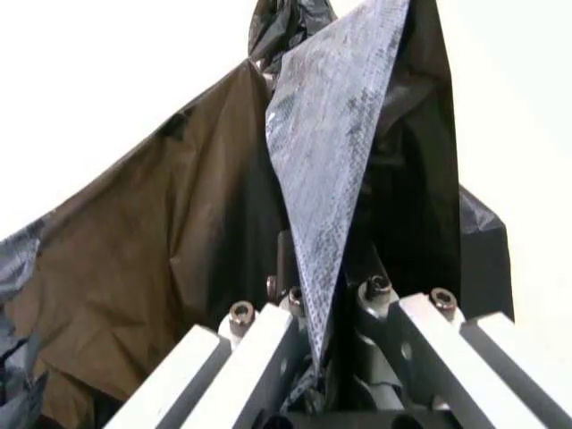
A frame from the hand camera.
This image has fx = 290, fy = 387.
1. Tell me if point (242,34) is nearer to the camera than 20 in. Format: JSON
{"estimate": true}
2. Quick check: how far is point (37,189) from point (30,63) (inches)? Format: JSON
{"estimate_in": 4.5}
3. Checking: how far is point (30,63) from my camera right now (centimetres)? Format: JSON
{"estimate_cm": 34.6}
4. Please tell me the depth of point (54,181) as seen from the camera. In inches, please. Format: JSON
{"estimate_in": 14.1}
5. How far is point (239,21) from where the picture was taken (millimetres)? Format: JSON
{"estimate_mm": 276}
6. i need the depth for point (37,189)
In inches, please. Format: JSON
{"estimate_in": 14.5}
